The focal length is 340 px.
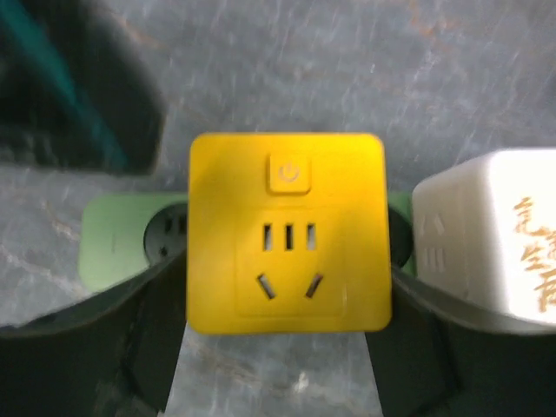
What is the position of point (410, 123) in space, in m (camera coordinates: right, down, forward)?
(0.081, -0.052, 0.205)

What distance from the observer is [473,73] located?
0.21 metres

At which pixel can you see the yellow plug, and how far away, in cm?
(287,230), 10.0 cm

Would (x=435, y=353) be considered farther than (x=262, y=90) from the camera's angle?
No

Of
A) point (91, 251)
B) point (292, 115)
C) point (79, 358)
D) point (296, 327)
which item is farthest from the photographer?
point (292, 115)

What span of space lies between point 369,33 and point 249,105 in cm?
9.2

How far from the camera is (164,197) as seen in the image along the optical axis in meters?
0.16

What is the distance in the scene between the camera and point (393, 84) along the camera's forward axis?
0.21 metres

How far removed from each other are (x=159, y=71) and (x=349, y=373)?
20.4cm

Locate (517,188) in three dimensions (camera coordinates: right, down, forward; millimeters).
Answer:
(74, -7, 104)

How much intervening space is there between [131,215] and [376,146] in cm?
11.6

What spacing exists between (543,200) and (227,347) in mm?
150

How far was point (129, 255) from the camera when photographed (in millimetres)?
155

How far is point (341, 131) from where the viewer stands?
0.20m

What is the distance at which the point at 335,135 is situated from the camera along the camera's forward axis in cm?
10.4

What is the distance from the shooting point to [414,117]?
0.21 metres

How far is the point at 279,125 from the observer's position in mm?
201

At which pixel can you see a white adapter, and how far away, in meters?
(486, 234), 0.106 meters

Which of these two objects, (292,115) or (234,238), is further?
(292,115)
